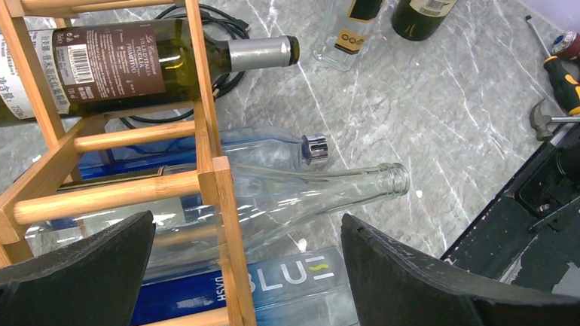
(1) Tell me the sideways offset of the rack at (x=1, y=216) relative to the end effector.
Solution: left: 119 millimeters
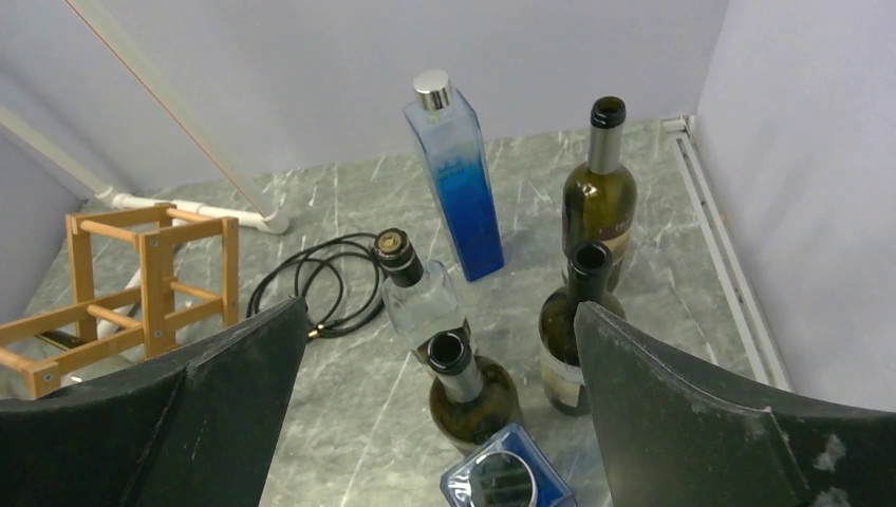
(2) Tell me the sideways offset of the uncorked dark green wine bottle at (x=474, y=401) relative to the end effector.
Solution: right: 20 millimeters
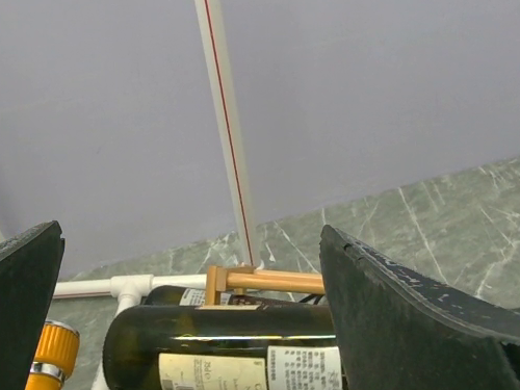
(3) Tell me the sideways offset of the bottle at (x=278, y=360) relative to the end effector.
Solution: right: 49 millimeters
